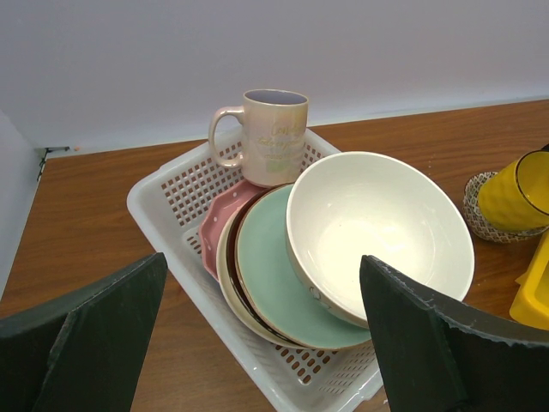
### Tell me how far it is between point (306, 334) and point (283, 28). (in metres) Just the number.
0.461

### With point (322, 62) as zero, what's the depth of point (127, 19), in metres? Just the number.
-0.111

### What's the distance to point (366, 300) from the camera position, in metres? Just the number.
0.138

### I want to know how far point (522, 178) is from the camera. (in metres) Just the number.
0.434

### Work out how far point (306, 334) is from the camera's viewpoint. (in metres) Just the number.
0.324

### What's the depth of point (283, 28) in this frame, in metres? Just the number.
0.532

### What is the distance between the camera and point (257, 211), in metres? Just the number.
0.385

